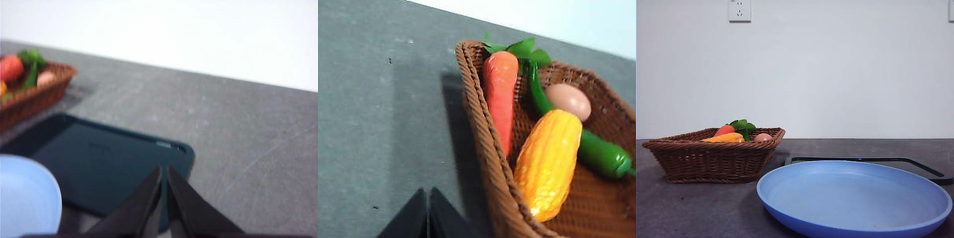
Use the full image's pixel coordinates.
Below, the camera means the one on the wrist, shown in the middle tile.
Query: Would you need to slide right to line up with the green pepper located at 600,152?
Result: Yes
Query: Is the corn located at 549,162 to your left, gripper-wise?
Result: No
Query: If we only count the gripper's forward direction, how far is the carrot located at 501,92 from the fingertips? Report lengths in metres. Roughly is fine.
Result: 0.25m
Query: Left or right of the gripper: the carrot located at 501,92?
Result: Right
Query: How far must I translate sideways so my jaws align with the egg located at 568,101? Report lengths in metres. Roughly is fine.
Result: 0.16m to the right
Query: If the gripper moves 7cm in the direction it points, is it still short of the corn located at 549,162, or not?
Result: Yes
